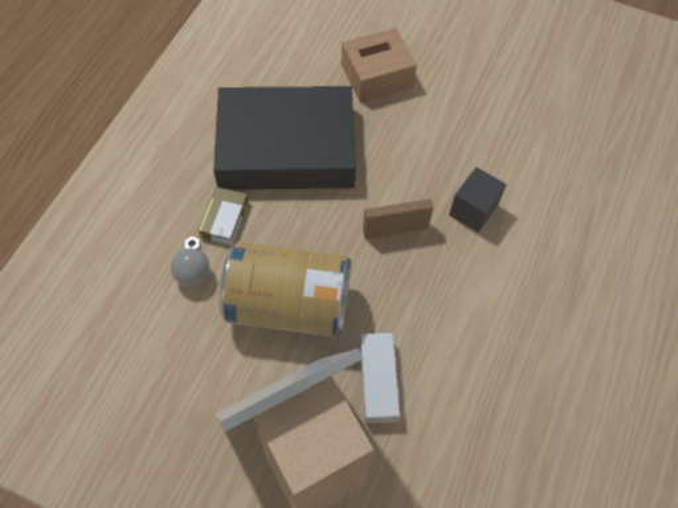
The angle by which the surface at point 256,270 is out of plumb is 86 deg.
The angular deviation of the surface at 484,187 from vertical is 90 deg.
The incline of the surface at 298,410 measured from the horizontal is 0 deg.
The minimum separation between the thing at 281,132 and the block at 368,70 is 12mm.
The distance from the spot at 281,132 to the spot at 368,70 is 124mm.
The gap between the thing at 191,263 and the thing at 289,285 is 24mm.
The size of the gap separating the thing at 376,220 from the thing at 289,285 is 47mm.
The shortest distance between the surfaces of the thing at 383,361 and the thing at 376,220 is 109mm.
